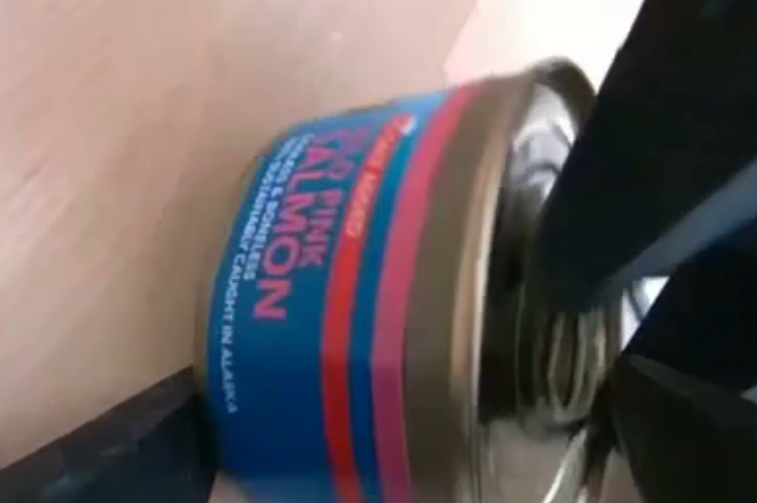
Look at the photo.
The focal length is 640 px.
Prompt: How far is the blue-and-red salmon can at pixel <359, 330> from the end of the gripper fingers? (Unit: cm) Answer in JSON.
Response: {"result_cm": 3.5}

